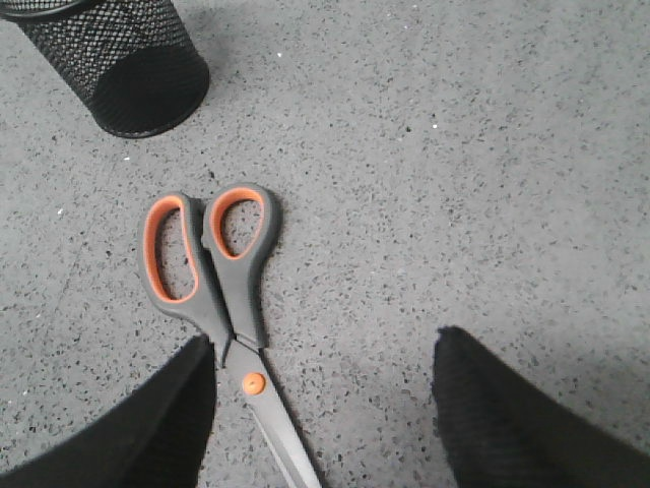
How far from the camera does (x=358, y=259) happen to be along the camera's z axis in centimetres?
25.4

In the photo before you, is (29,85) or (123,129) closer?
(123,129)

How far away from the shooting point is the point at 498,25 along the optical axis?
1.038 ft

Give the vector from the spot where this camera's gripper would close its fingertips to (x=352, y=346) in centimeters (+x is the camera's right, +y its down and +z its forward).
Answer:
(1.1, 2.1, 11.5)

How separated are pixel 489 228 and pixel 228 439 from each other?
15.9cm

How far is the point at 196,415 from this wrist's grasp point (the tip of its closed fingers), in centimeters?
3.4

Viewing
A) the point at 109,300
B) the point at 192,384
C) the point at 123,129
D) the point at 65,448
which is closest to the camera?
the point at 65,448

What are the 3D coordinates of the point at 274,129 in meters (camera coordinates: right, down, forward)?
(-0.034, -0.064, 0.309)

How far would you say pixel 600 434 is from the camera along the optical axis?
7.2cm

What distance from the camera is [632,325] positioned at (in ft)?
0.703

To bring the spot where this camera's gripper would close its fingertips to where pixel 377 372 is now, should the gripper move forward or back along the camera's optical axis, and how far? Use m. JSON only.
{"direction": "forward", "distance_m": 0.107}

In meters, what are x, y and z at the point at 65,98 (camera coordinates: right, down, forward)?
(-0.188, -0.097, 0.358)

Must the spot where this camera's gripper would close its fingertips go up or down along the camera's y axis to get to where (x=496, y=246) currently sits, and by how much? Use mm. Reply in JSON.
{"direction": "up", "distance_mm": 26}

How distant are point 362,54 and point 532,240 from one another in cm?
16.7

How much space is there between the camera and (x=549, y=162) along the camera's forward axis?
26.1cm

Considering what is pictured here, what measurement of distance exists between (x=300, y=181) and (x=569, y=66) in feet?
0.555

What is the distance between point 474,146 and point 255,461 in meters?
0.193

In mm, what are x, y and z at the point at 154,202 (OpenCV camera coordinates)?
(-97, -17, 280)

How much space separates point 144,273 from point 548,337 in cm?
20.0

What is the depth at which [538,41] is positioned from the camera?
0.304 meters

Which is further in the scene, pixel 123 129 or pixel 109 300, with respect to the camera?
pixel 123 129

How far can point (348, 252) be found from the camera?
0.843 feet

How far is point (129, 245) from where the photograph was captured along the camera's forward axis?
0.935ft

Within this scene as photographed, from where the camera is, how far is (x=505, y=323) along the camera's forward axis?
0.737 ft

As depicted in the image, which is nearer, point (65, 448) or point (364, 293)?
point (65, 448)

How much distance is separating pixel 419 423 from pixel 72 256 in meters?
0.212

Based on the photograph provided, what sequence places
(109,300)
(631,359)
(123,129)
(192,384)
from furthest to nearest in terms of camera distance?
(123,129) > (109,300) > (631,359) > (192,384)
